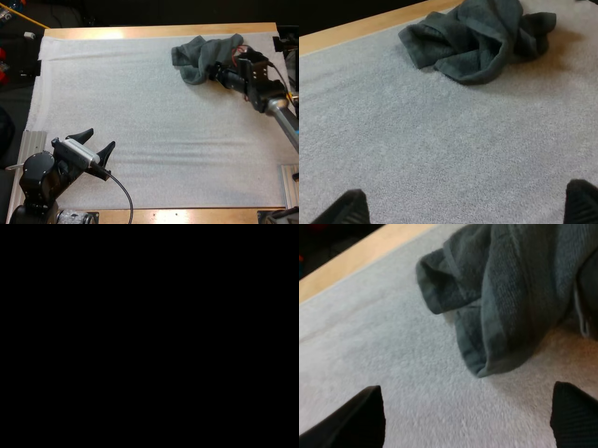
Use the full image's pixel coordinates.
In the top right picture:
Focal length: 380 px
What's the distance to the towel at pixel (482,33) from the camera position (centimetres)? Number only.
56.0
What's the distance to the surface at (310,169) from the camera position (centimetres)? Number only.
45.4
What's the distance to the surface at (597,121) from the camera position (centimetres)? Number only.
52.3
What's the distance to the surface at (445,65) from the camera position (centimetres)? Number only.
58.2
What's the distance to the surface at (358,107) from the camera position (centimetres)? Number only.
53.3
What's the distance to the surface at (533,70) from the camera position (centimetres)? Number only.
60.4
